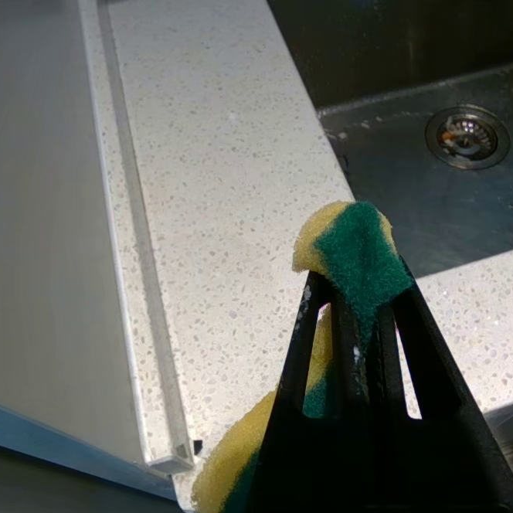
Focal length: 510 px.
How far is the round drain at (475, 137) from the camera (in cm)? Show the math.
True size ≈ 11.4 cm
Opposite edges: (426, 137), (509, 137)
Size in the image = 509 - 426 = 83 px
Distance = focal length * true size / size in the image = 510 * 11.4 / 83 = 70.0 cm
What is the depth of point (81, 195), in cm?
29.4
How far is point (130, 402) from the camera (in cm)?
27.2
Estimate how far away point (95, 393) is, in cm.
22.7
